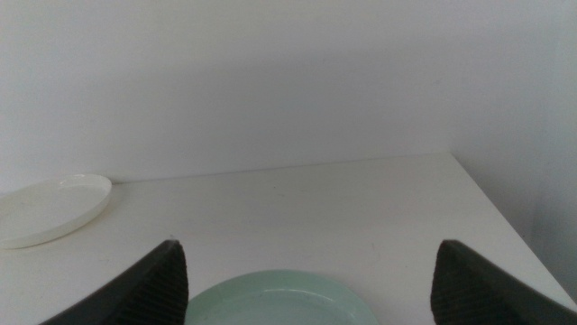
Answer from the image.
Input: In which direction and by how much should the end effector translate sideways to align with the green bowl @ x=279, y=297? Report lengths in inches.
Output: left by 0.5 inches
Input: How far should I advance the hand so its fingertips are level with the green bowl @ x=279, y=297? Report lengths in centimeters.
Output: 21.6 centimeters
